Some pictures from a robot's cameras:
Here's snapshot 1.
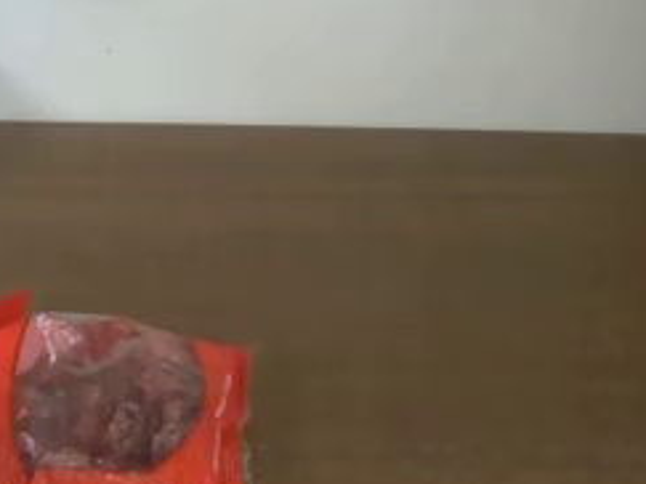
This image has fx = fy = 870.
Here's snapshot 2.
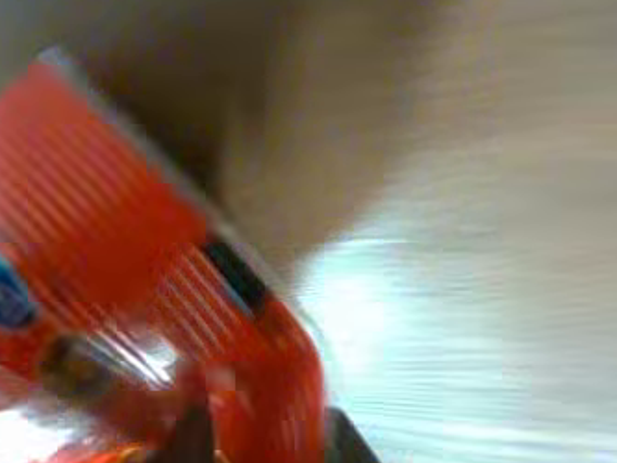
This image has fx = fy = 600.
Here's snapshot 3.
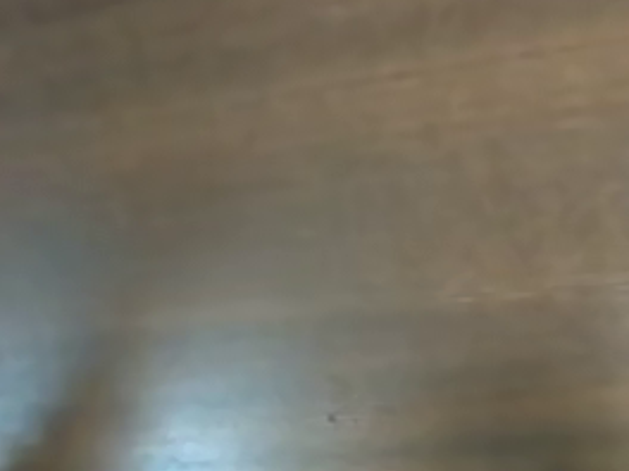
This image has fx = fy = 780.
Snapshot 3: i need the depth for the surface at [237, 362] about 42.3 centimetres
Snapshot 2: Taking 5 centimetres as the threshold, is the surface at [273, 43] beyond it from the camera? yes
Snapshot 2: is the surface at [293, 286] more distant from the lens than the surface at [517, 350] yes
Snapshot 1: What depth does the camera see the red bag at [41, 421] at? about 30.0 centimetres
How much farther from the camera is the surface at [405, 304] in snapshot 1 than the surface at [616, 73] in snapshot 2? 35.2 centimetres
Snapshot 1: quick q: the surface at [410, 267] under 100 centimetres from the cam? yes
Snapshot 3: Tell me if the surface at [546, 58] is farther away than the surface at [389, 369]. no
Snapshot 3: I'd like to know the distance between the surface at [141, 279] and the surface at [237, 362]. about 6.8 centimetres
